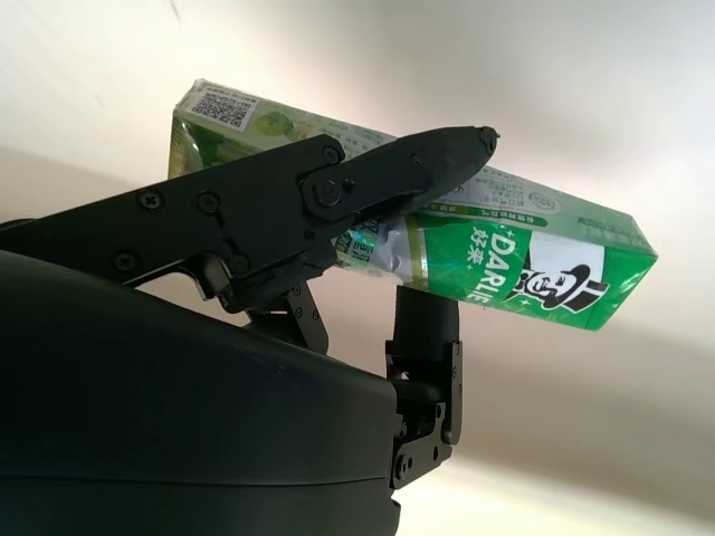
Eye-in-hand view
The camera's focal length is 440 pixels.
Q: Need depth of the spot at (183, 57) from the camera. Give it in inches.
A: 10.6 in.
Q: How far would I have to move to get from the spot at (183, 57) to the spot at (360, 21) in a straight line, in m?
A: 0.119 m.
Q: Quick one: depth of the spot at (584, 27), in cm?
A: 19.8 cm.
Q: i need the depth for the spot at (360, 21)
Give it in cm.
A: 22.5 cm.
